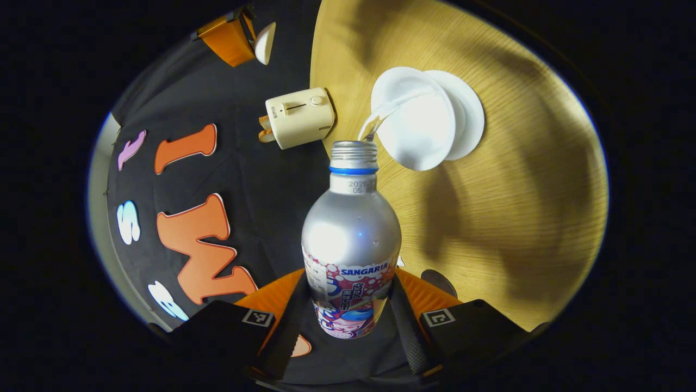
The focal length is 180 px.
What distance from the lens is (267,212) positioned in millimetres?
482

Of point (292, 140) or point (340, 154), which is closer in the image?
point (340, 154)

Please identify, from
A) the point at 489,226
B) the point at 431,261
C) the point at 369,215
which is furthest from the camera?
the point at 431,261

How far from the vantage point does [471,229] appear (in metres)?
0.152

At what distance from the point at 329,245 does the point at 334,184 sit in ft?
0.126

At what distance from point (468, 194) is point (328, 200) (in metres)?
0.142

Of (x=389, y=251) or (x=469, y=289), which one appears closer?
(x=389, y=251)

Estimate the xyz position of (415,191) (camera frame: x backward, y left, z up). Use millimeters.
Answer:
(-229, -95, 13)

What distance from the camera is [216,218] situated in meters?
0.416

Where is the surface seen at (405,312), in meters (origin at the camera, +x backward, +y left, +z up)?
(-0.073, -0.032, -0.071)

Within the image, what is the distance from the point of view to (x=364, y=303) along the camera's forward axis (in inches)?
3.89

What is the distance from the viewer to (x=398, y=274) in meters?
0.122

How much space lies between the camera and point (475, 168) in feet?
0.423

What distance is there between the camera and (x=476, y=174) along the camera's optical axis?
0.427 feet

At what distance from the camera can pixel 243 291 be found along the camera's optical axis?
0.387 metres

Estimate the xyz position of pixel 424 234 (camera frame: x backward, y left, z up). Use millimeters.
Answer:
(-237, -116, -60)

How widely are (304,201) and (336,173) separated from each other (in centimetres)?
45.0

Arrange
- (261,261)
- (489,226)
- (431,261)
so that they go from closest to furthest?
(489,226) → (431,261) → (261,261)

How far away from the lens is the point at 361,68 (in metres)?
0.201

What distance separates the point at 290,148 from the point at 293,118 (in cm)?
19.7

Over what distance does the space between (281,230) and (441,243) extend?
0.426 metres

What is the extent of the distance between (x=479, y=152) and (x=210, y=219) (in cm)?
62.2

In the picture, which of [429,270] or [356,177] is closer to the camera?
[356,177]
